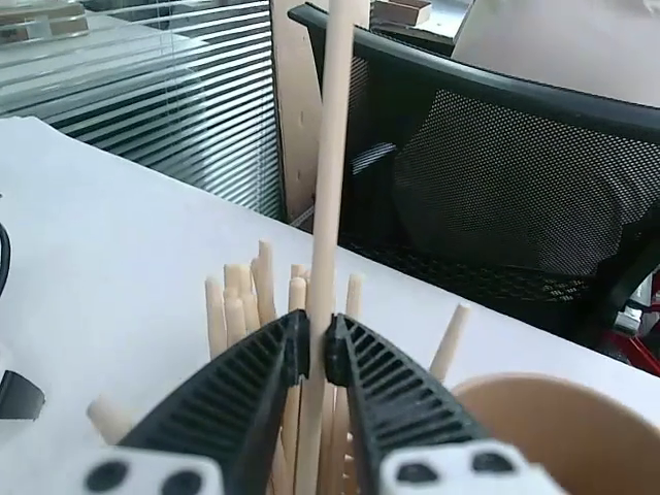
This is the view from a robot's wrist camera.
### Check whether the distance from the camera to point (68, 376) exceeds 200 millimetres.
yes

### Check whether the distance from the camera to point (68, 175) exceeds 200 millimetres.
yes

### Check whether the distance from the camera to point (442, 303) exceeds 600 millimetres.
no

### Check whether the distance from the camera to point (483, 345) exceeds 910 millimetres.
no

